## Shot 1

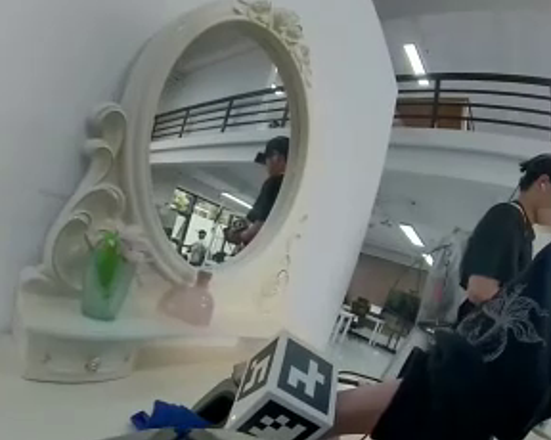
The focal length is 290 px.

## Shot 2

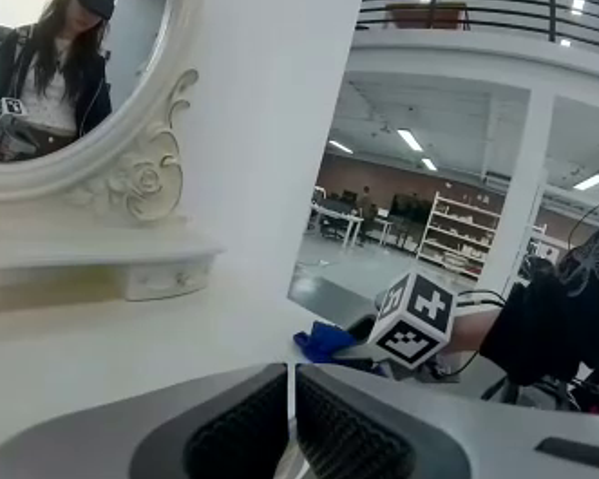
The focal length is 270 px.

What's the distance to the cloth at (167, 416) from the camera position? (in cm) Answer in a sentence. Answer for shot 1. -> The cloth at (167, 416) appears at a camera distance of 25.3 centimeters.
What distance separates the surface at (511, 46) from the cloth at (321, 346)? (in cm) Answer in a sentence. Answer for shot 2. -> The distance from the surface at (511, 46) to the cloth at (321, 346) is 291.0 centimeters.
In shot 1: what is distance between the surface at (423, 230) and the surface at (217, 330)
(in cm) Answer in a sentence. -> distance from the surface at (423, 230) to the surface at (217, 330) is roughly 493.1 centimeters
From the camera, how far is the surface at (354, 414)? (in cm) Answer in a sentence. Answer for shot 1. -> The surface at (354, 414) lies at roughly 23.3 centimeters from the camera.
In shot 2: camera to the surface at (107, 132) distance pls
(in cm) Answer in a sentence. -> Seen from the camera, the surface at (107, 132) lies at a depth of 38.3 centimeters.
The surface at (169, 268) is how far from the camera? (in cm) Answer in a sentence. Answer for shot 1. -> The photo places the surface at (169, 268) at a depth of 52.6 centimeters.
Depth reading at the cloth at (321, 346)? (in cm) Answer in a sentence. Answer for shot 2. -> From the look of it, the cloth at (321, 346) is 39.9 centimeters from the camera.
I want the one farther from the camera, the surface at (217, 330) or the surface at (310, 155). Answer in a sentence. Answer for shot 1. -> Between the surface at (217, 330) and the surface at (310, 155), the more distant from the lens is the surface at (310, 155).
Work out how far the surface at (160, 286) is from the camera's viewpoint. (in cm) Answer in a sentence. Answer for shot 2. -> Seen from the camera, the surface at (160, 286) lies at a depth of 43.7 centimeters.
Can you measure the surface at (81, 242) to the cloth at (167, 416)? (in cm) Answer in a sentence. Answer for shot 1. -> The actual distance between the surface at (81, 242) and the cloth at (167, 416) is close to 30.4 centimeters.
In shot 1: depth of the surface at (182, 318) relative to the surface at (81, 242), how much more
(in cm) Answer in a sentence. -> Relative to the camera, the surface at (182, 318) is deeper than the surface at (81, 242) by 11.2 centimeters.
